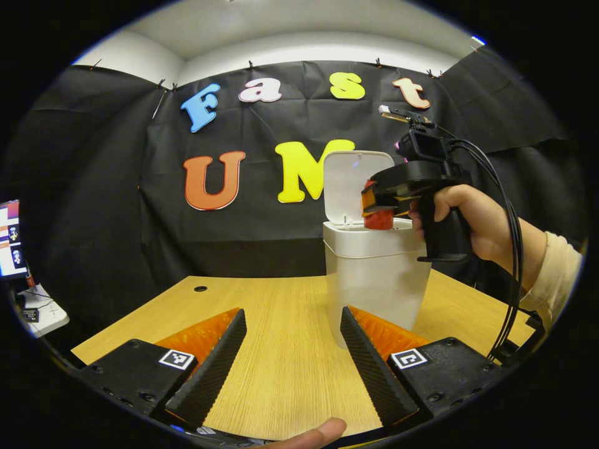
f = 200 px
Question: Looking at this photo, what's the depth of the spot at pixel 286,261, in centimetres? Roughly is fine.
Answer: Estimated at 79 centimetres.

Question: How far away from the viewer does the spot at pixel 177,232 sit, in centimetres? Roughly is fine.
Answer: Depth: 77 centimetres.

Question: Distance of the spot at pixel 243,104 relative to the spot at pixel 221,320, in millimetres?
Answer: Around 1015 millimetres, point to point.

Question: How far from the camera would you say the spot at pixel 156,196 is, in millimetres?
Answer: Approximately 737 millimetres.

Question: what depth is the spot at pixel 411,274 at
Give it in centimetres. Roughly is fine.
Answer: Somewhere near 29 centimetres.

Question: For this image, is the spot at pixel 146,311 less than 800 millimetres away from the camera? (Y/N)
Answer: Y.

